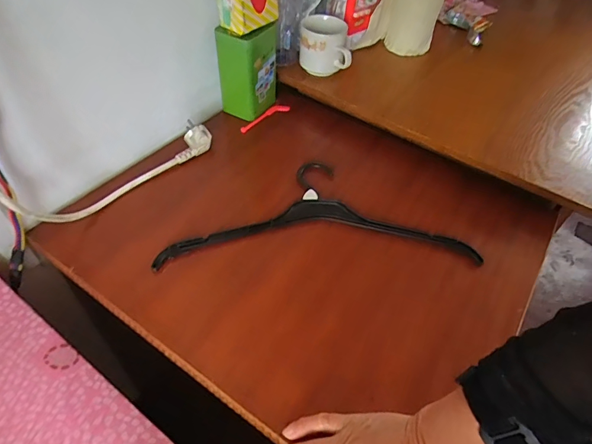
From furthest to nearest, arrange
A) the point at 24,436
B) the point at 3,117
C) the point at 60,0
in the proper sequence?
the point at 60,0 > the point at 3,117 > the point at 24,436

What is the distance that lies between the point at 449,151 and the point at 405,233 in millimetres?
164

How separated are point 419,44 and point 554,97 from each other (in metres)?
0.268

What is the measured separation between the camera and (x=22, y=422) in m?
0.401

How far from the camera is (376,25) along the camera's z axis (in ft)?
2.505

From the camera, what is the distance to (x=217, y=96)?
2.200 feet

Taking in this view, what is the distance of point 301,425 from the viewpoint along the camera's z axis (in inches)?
14.19

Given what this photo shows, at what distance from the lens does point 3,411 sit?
40.8 centimetres

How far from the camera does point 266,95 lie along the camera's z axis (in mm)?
686

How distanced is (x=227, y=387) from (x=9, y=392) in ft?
0.727

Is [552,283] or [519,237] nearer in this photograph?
[519,237]

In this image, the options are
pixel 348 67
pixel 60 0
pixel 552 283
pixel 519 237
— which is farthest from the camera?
pixel 552 283

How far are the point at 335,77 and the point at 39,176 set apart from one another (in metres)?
0.455

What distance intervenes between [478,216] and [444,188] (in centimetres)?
6.8

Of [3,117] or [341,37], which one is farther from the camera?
[341,37]

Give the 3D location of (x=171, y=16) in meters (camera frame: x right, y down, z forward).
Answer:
(-0.172, -0.286, 0.571)

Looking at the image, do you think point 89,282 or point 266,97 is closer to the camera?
point 89,282

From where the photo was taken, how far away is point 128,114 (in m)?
0.609

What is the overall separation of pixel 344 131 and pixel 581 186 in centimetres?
37.0

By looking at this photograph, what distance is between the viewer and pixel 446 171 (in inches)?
25.88

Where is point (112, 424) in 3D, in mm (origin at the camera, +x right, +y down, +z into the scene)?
(-180, 199, 407)

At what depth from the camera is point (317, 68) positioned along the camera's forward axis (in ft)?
2.304

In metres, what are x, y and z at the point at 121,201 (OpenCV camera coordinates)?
(-0.233, -0.028, 0.554)
